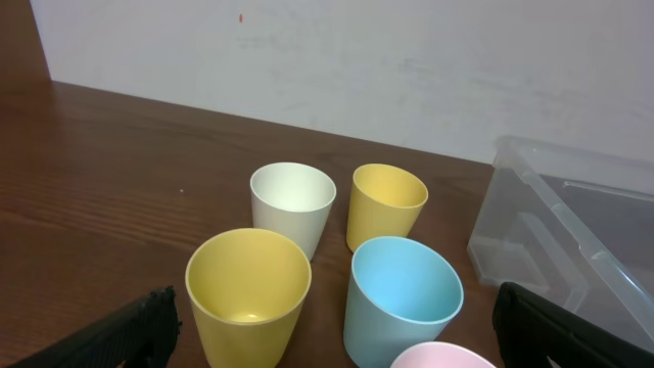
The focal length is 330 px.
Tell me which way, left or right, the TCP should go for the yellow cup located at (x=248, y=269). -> Left
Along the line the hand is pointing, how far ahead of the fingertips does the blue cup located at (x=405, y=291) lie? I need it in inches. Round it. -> Approx. 5 in
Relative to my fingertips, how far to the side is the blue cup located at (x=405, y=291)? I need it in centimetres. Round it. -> Right: 6 cm
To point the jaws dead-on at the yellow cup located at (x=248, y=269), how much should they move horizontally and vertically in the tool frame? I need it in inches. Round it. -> Left: 2 in and down: 4 in
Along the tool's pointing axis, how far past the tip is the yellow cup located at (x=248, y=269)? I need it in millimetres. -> Approx. 125 mm
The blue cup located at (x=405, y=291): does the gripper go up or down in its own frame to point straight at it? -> Down
